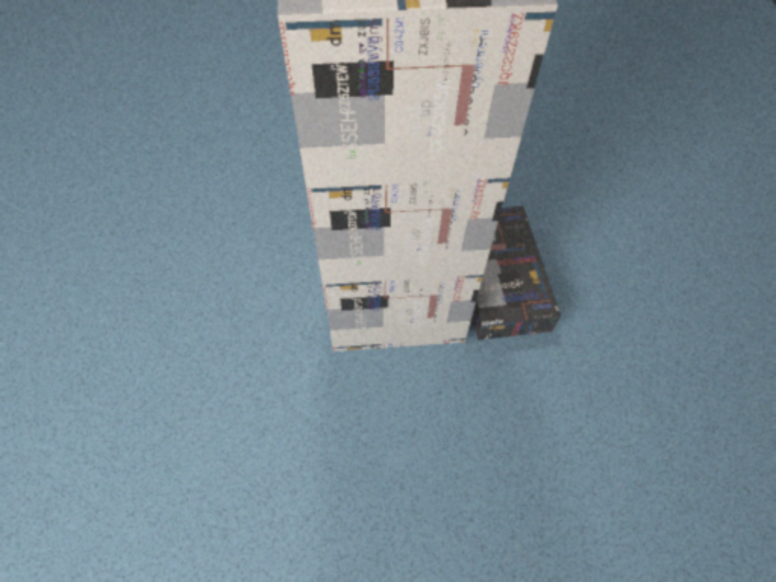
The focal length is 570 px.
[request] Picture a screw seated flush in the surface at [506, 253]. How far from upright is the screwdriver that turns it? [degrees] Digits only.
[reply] 0
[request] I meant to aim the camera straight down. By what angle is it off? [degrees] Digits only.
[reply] 32
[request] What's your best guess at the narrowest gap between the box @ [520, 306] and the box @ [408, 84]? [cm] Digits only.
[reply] 0.5
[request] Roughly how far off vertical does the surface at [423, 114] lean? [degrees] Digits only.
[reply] 0
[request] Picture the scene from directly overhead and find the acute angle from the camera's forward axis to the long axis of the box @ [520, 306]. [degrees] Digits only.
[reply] 9
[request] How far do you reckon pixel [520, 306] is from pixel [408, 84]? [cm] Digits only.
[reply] 21.4
